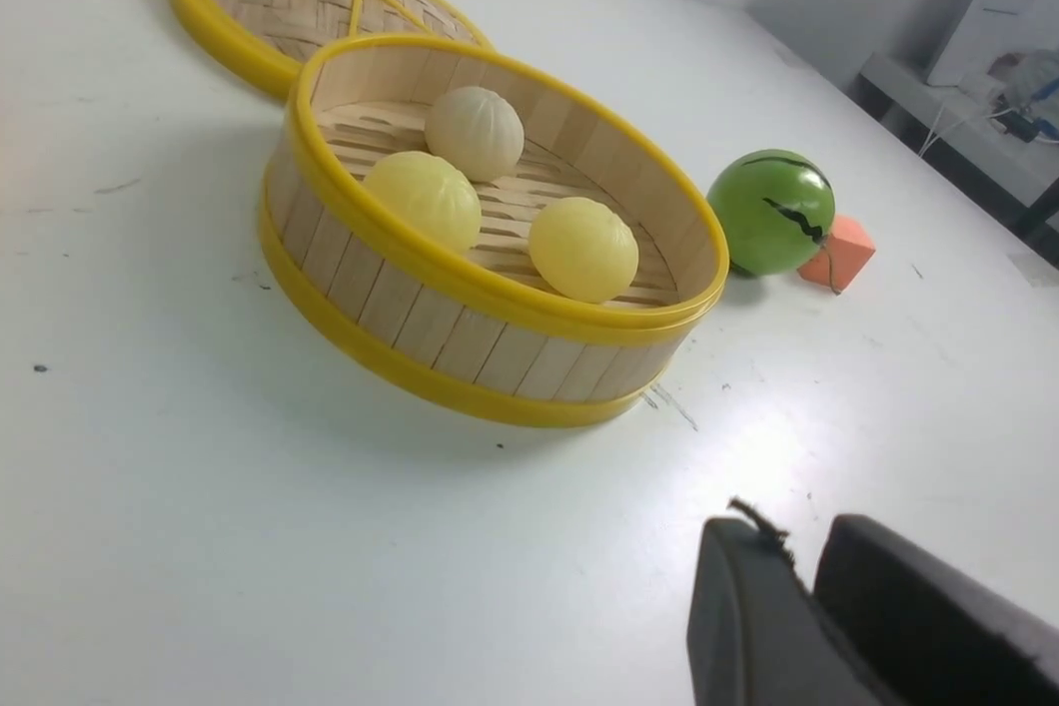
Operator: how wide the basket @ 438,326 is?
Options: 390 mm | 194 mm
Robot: 194 mm
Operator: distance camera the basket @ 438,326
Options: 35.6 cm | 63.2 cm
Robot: 35.6 cm
